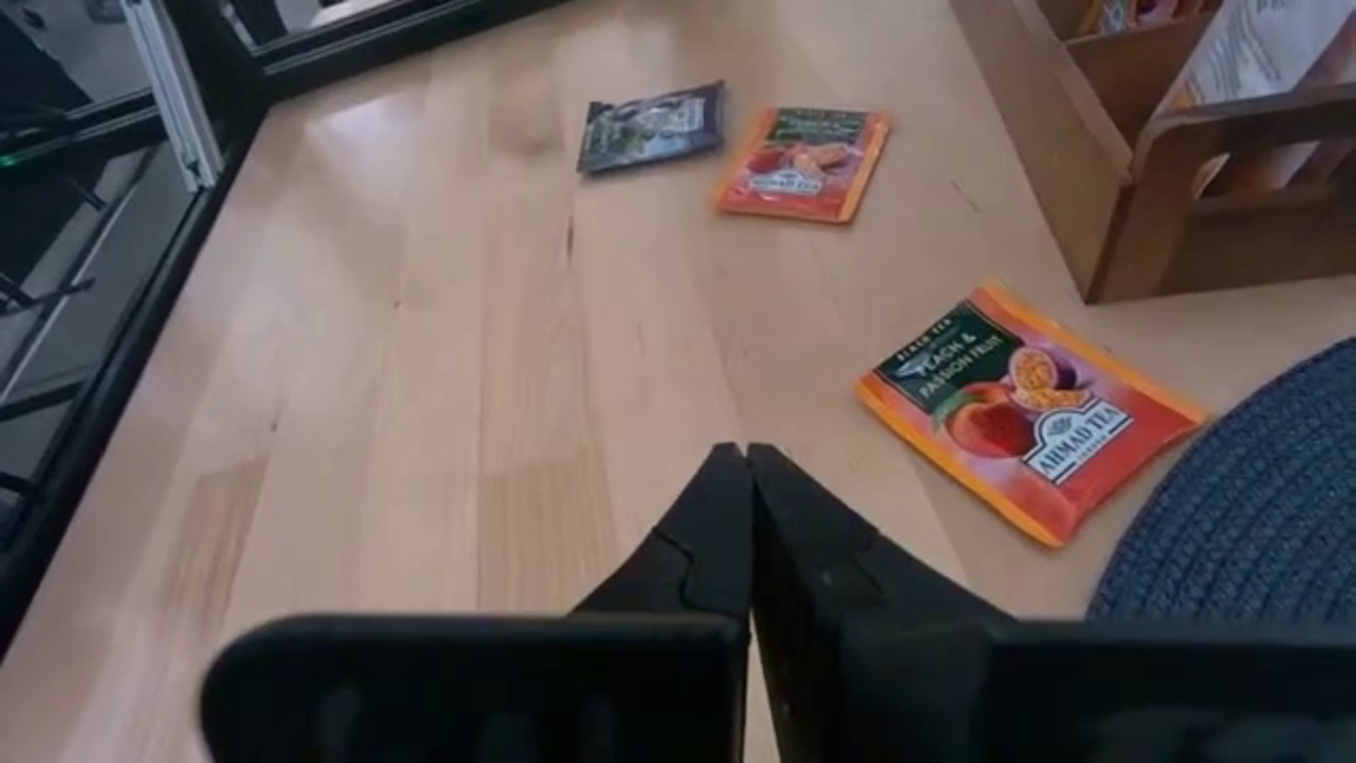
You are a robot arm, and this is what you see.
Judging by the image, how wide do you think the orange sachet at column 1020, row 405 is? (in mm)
73 mm.
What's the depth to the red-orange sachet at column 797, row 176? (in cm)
30.2 cm.
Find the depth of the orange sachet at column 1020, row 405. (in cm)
20.5 cm.
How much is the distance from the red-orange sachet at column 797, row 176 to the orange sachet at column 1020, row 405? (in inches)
5.7 in.
